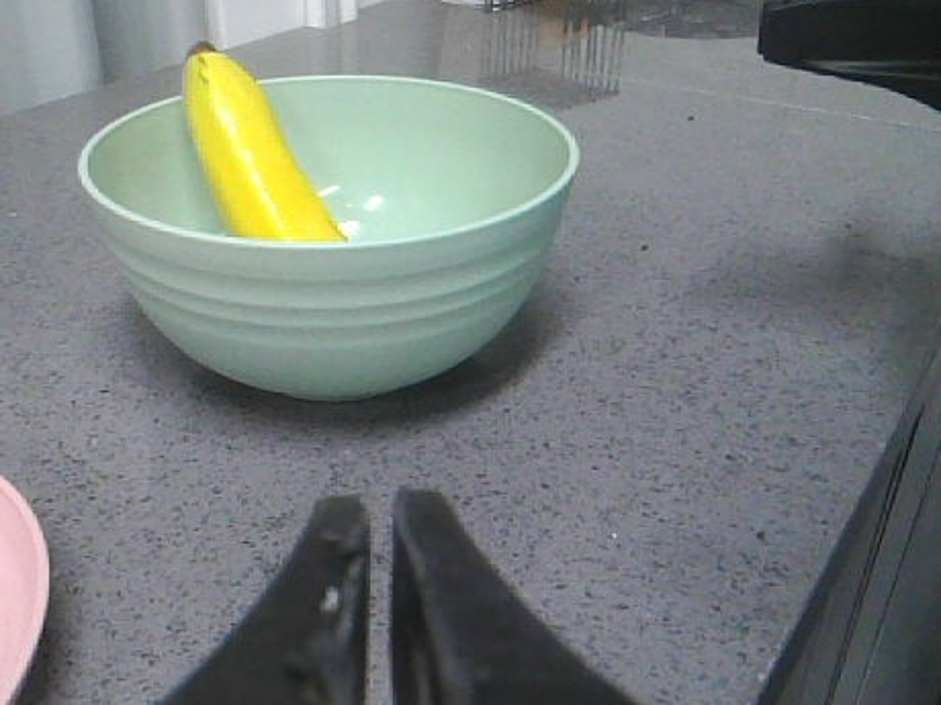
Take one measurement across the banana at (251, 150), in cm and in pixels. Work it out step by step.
Real size: about 3.7 cm
Opposite edges: (208, 175), (281, 135)
Size in the image = sqrt((281 - 208)^2 + (175 - 135)^2) = 83 px
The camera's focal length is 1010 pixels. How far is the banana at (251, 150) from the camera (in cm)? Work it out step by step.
Distance = focal length * real size / size in the image = 1010 * 3.7 / 83 = 45.0 cm
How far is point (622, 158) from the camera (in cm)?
66.4
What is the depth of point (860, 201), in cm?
60.3
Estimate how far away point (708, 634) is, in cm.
30.5
